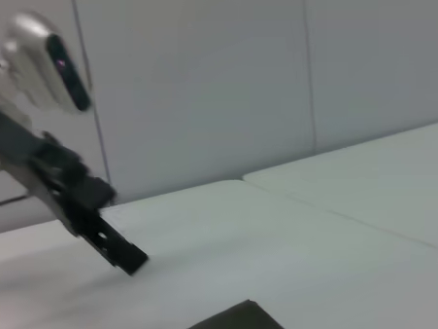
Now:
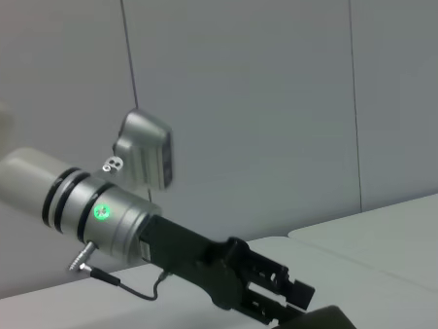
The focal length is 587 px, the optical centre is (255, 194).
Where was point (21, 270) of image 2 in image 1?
out of view
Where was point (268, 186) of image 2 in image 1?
[222, 129]
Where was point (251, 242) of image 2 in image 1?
[205, 185]
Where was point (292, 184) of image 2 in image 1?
[246, 127]
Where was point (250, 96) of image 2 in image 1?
[201, 37]
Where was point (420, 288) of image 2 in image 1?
[364, 226]
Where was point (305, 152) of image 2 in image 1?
[259, 94]
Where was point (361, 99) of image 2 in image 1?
[315, 41]
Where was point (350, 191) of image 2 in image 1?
[303, 134]
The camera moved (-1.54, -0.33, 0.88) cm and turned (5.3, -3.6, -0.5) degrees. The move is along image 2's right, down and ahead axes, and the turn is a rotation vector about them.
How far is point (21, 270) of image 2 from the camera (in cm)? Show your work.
Match in image 1: out of view, so can't triangulate
Depth ≈ 81.9 cm
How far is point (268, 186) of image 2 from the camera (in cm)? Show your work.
Match in image 1: (222, 129)
Lens distortion: small
Corrected for the turn = (222, 129) rotated by (-5.3, 3.6, 0.5) degrees = (259, 184)
Parallax in x = 259 - 268 = -9 px, too small to triangulate
Depth ≈ 98.2 cm
